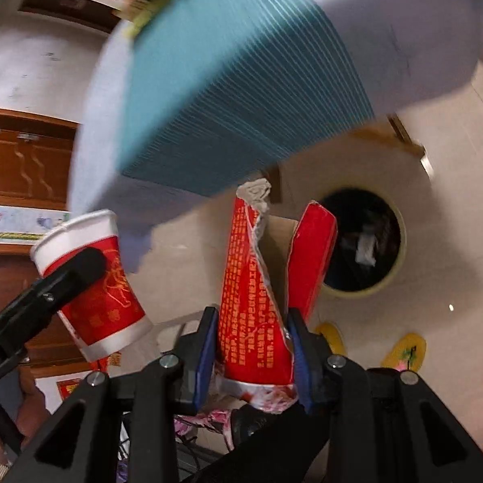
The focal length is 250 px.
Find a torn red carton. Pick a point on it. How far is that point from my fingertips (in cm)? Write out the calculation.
Where the fingertips would meet: pixel (253, 317), depth ≈ 12.9 cm
Torn red carton: pixel (278, 260), depth ≈ 11.8 cm
Forward = object depth - fingertip depth = 11.8 - 12.9 = -1.1 cm
Right of the fingertips ≈ 1.2 cm
Down from the fingertips ≈ -3.1 cm
Distance = √(forward² + right² + down²) = √((-1.1)² + 1.2² + (-3.1)²) = 3.5 cm
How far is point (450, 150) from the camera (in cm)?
49.5
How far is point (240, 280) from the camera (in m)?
0.103
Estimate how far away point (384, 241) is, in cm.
58.2
